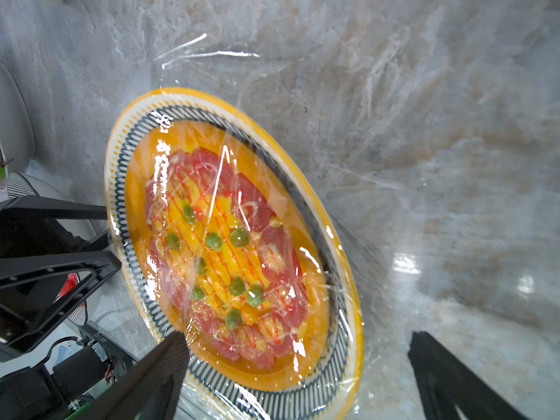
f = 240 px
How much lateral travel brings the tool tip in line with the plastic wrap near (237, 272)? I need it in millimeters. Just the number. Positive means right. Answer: -42
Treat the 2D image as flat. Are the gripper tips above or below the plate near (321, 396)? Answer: above
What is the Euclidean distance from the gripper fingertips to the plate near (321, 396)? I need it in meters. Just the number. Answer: 0.057
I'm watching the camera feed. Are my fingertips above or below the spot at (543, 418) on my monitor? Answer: above
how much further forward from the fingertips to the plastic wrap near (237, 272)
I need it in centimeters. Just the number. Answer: 5.1
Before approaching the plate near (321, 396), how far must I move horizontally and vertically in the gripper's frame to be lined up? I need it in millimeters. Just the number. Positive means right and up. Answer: 9, -55
